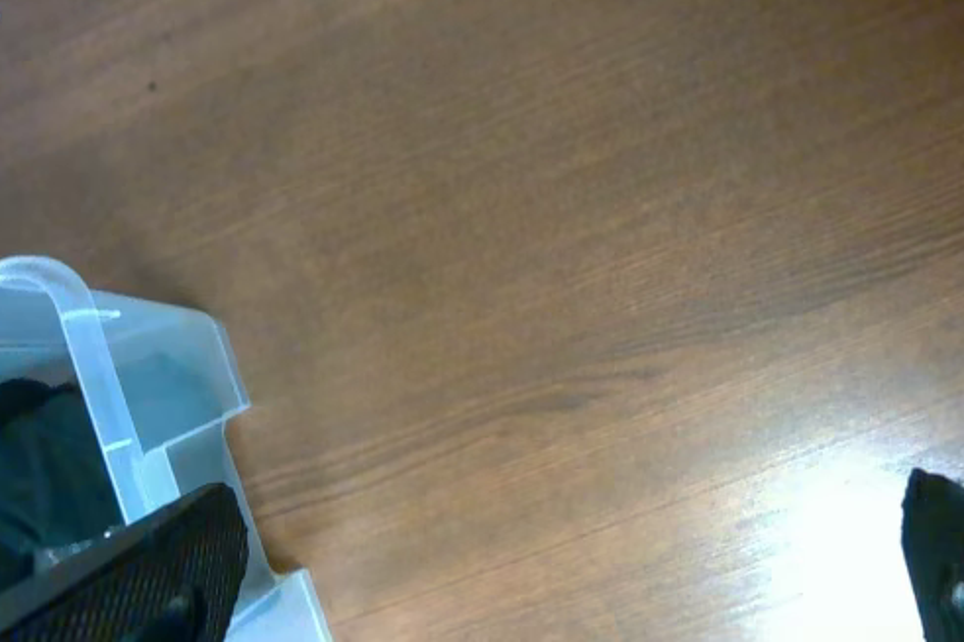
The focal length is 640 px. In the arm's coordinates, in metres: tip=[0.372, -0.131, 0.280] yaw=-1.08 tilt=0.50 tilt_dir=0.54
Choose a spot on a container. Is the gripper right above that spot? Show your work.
Container: pixel (16, 319)
Spot straight below the gripper: (560, 378)
Gap right in the picture: about -0.264 m
Gap up in the picture: about 0.031 m
Picture right, in the arm's axes = (cos(yaw), sin(yaw)) = (cos(-1.08), sin(-1.08)) = (0.471, -0.882)
Picture up, in the arm's axes = (-sin(yaw), cos(yaw)) = (0.882, 0.471)
Move = gap right * picture right + gap up * picture up = -0.264 * (0.471, -0.882) + 0.031 * (0.882, 0.471) = (-0.097, 0.247) m
Target = tip + move = (0.372, -0.131) + (-0.097, 0.247) = (0.275, 0.116) m
Length of the move = sqrt((-0.097)^2 + 0.247^2) = 0.265 m
Lined up (within 0.02 m)? 0.265 >= 0.02, so no
